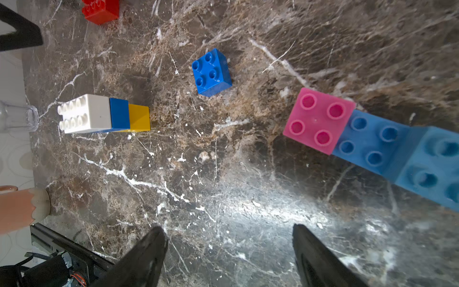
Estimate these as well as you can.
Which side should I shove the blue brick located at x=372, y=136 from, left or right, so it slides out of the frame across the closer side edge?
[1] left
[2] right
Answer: 1
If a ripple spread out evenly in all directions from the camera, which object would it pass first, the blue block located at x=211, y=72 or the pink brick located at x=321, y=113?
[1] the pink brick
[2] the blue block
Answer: 1
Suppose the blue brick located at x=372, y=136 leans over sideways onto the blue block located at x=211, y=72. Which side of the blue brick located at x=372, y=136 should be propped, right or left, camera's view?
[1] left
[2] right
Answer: 1
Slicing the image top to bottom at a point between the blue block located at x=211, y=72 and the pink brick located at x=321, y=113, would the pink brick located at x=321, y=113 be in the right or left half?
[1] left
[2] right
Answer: 2
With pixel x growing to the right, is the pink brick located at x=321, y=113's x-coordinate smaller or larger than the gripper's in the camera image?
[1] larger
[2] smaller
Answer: 1
